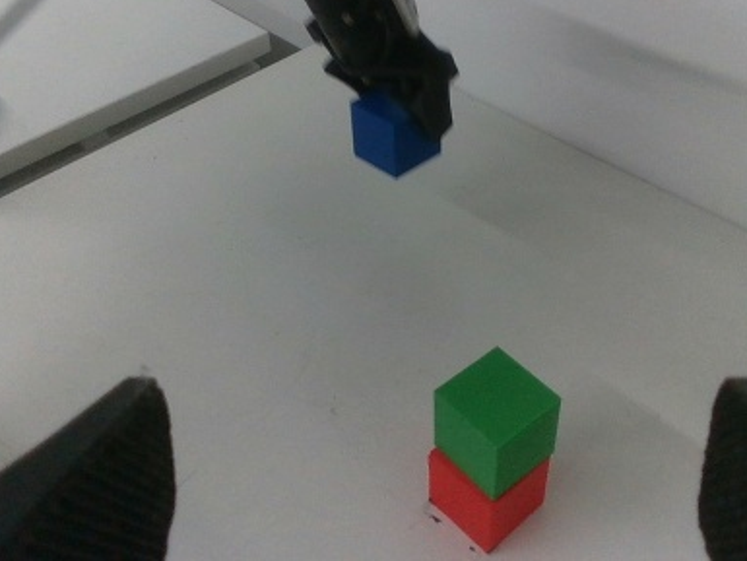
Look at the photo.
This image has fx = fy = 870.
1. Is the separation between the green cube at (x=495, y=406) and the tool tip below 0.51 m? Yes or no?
Yes.
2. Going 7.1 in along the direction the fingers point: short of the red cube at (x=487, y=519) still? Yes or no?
Yes.
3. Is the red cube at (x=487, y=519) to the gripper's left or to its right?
Right.
